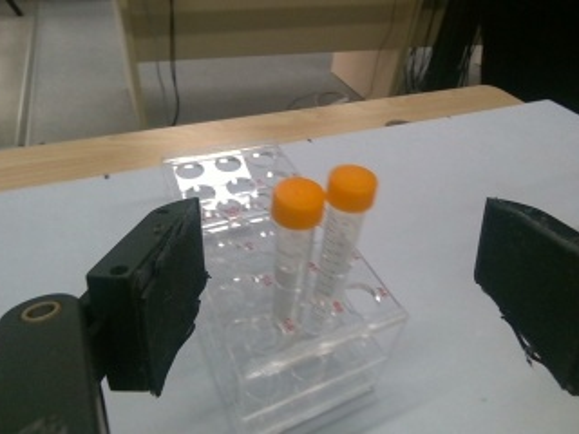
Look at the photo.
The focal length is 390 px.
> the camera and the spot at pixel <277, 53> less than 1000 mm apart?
No
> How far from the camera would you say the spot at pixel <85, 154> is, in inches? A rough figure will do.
16 in
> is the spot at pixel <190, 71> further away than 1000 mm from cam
Yes
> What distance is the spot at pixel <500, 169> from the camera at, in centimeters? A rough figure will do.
41 cm
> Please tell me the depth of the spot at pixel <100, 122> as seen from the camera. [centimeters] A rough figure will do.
172 cm
